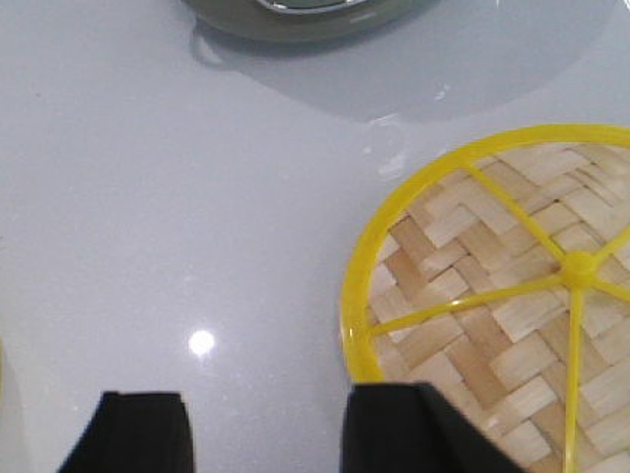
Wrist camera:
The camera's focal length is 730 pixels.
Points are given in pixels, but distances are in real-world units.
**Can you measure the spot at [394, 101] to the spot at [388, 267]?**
14.0 cm

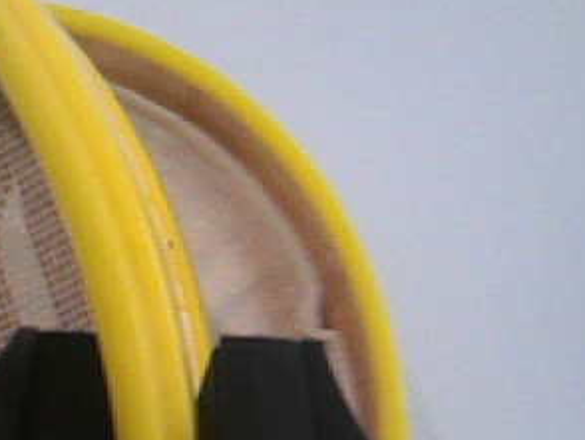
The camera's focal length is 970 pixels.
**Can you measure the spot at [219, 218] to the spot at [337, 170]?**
4.7 cm

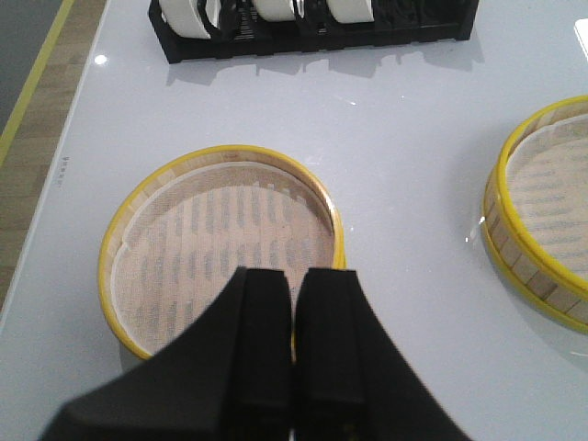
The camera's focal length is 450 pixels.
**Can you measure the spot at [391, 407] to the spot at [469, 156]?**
46.1 cm

